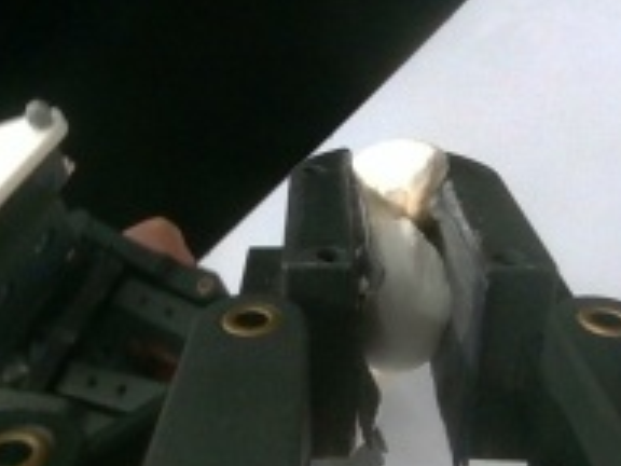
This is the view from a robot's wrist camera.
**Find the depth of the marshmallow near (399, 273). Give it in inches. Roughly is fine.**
I'd say 4 in.

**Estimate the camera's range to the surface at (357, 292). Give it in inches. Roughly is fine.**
It's 3 in away.

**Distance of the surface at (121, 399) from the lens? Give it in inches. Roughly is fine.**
The camera is 8 in from the surface at (121, 399).

